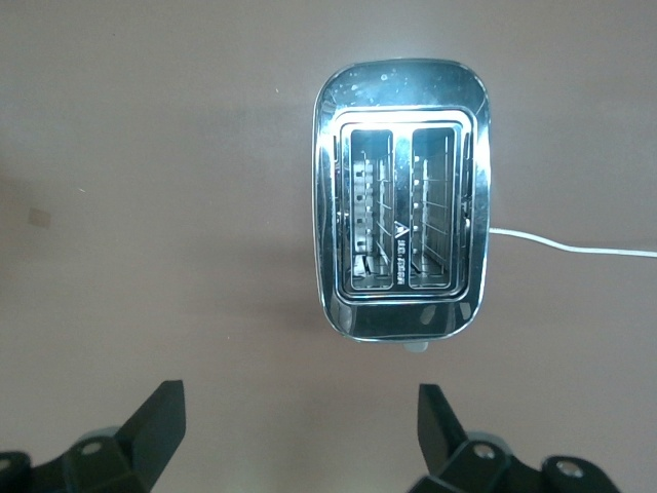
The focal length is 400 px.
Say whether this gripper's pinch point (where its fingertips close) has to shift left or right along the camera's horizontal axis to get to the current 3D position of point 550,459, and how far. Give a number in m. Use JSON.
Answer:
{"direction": "right", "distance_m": 0.068}

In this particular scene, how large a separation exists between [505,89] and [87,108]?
21.18 inches

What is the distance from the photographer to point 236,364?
57.2 cm

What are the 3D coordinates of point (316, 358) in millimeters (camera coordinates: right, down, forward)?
(-21, 159, 569)

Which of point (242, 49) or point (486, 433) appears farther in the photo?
point (486, 433)

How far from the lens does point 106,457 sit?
0.345ft

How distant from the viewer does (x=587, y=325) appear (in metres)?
0.55

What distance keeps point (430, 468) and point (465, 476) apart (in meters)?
0.04

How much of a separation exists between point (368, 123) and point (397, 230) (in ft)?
0.31

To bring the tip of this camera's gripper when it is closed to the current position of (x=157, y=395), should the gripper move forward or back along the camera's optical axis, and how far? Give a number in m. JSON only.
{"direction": "back", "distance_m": 0.028}

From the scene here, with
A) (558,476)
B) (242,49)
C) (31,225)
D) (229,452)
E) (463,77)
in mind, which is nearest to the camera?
(558,476)

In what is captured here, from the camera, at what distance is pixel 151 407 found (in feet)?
0.42

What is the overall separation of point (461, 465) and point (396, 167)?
0.28m

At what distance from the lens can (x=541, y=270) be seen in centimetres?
54.1

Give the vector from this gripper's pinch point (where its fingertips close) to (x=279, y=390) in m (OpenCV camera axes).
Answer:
(-0.064, 0.149, 0.415)

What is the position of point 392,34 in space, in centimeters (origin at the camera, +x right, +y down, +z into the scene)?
(7.6, -26.6, 49.1)

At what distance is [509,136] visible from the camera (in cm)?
51.0

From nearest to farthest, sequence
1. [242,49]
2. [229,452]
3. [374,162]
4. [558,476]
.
1. [558,476]
2. [374,162]
3. [242,49]
4. [229,452]

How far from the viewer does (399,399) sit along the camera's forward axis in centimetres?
57.9

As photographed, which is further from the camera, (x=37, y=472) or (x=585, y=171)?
(x=585, y=171)

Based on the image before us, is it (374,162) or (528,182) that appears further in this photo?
(528,182)

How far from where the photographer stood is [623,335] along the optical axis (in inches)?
21.87

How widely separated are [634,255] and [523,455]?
332 millimetres

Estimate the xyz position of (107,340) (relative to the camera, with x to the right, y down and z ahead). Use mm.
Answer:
(-323, 133, 569)

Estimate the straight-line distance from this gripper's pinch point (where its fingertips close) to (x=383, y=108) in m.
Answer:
0.25

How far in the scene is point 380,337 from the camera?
366 millimetres

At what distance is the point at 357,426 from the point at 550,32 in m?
0.59
